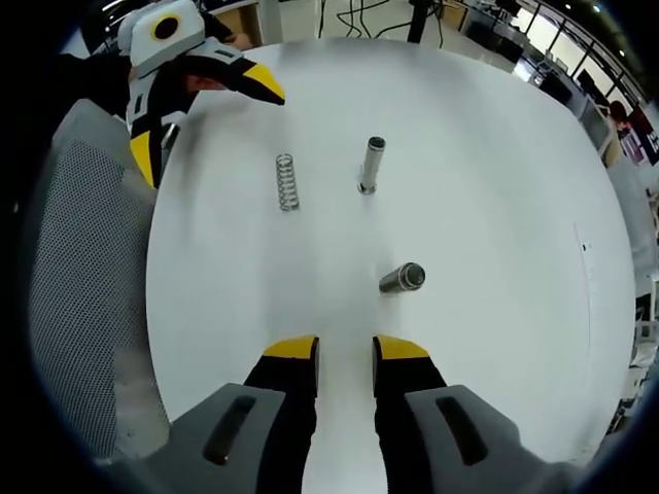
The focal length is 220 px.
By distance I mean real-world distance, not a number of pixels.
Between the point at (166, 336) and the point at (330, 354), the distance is 0.154 metres.
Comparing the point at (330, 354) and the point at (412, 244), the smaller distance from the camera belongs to the point at (330, 354).
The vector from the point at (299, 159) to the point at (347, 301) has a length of 0.136 metres.
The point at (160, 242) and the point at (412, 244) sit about 0.242 metres from each other.
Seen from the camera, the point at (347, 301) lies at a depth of 0.158 metres.
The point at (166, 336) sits 0.141 metres from the camera.
